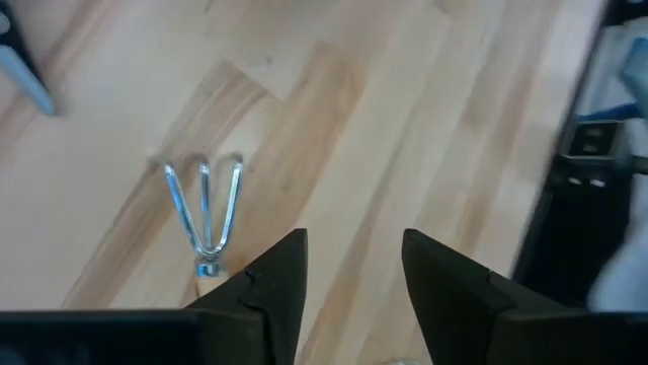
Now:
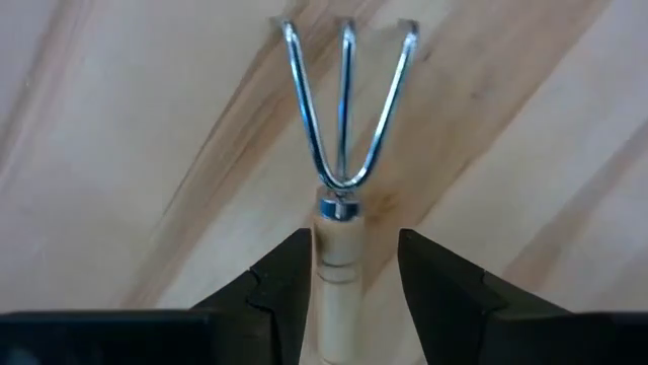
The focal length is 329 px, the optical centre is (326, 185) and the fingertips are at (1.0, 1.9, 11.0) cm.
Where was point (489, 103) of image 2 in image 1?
[293, 192]
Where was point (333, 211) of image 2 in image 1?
[206, 270]
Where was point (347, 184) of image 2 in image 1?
[214, 251]
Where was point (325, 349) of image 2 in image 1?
out of view
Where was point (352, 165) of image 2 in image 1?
[216, 239]
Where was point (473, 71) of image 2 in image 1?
[280, 175]
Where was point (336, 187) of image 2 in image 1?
[207, 254]
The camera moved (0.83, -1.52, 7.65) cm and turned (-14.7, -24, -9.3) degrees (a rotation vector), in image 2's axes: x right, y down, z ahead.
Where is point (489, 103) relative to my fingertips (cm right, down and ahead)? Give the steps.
Match in image 1: (293, 192)
Lens distortion: small
With the camera's turn undone = (293, 192) rotated by (14.7, 24, 9.3) degrees = (443, 109)
Shift in x = 443 - 489 = -46 px
Pixels from centre = 443 - 326 = 117 px
Depth = (focal length · move right - pixels from centre · move ahead) / shift = (329 · 0.83 - 117 · 7.65) / (-46) = (273.07 - 895.05) / (-46) = -621.98 / (-46) = 13.5 cm
Right of the camera = (x - centre x) · depth / focal length = (489 - 326) · 13.5 / 329 = 6.7 cm
Down from the camera = (y - centre y) · depth / focal length = (103 - 185) · 13.5 / 329 = -3.4 cm
From the fingertips = (right, down, depth) - fingertips = (6.7, -3.4, 13.5) - (1.0, 1.9, 11.0) = (5.7, -5.3, 2.5) cm
Is that point where the fingertips would close? no
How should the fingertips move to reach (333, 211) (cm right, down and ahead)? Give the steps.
Match in image 1: (206, 270)
Lens distortion: small
With the camera's turn undone = (206, 270) rotated by (14.7, 24, 9.3) degrees = (346, 173)
Shift in y = 173 - 211 = -38 px
Pixels from centre = 173 - 185 = -12 px
Depth = (focal length · move down - pixels from centre · move ahead) / shift = (329 · (-1.52) - (-12) · 7.65) / (-38) = (-500.08 - (-91.8)) / (-38) = -408.28 / (-38) = 10.7 cm
Right of the camera = (x - centre x) · depth / focal length = (333 - 326) · 10.7 / 329 = 0.2 cm
Down from the camera = (y - centre y) · depth / focal length = (211 - 185) · 10.7 / 329 = 0.8 cm
From the fingertips = (right, down, depth) - fingertips = (0.2, 0.8, 10.7) - (1.0, 1.9, 11.0) = (-0.8, -1.1, -0.3) cm
Is that point where the fingertips would close? maybe
